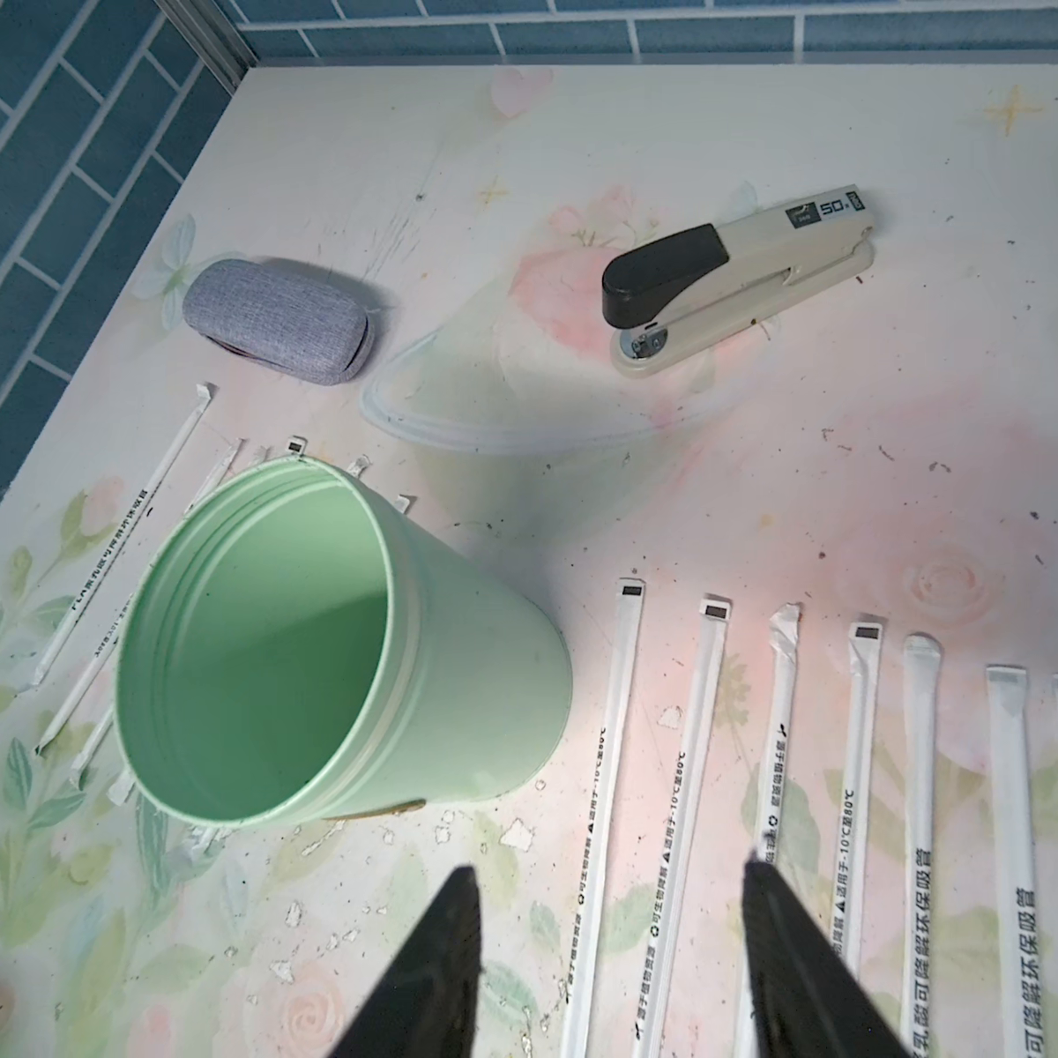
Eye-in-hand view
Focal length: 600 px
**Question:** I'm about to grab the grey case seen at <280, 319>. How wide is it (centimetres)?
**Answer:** 6.7 centimetres.

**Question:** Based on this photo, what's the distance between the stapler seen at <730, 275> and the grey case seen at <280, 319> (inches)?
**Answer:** 11.9 inches.

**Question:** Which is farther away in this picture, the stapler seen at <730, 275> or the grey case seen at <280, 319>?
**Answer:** The grey case.

